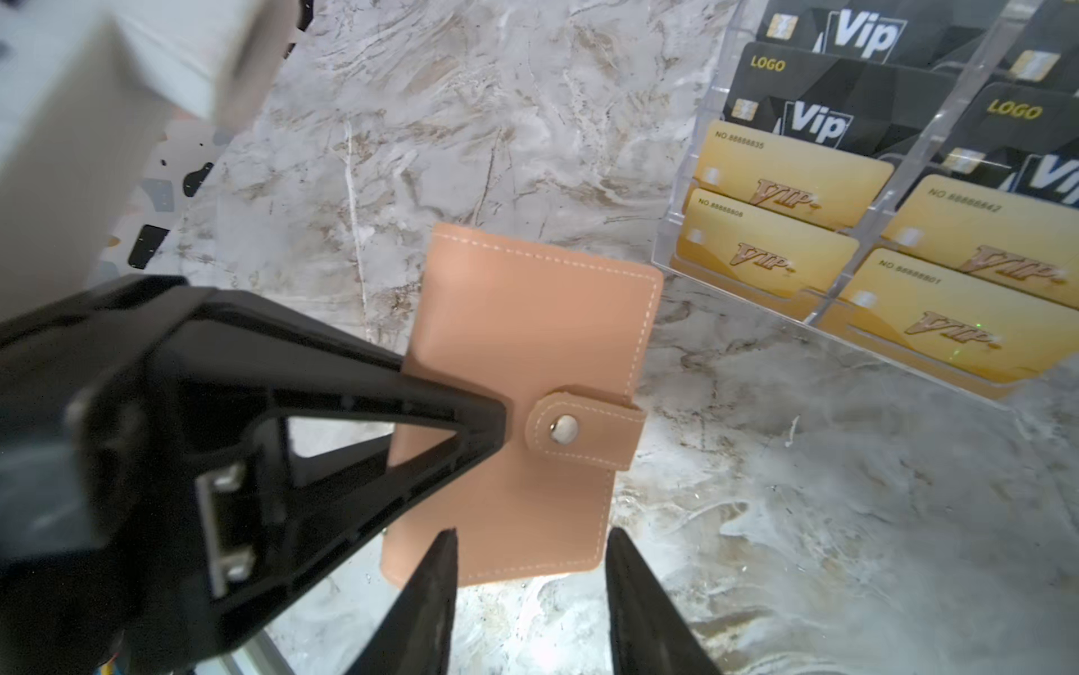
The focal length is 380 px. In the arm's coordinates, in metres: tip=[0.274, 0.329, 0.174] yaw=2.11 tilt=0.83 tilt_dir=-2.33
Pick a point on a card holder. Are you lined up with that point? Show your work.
Card holder: pixel (525, 327)
Going straight down, the gripper lands at: (563, 532)
Offset right in the picture ≈ -0.001 m
Offset up in the picture ≈ 0.054 m
Picture right, in the arm's axes = (cos(yaw), sin(yaw)) = (cos(2.11), sin(2.11)) = (-0.513, 0.858)
Picture up, in the arm's axes = (-sin(yaw), cos(yaw)) = (-0.858, -0.513)
Move = offset right × picture right + offset up × picture up = -0.001 × (-0.513, 0.858) + 0.054 × (-0.858, -0.513) = (-0.046, -0.029) m
Target = tip + move = (0.274, 0.329) + (-0.046, -0.029) = (0.228, 0.300) m
Length of the move = √((-0.046)² + (-0.029)²) = 0.054 m
Lined up (within 0.02 m)? 0.054 ≥ 0.02, so no
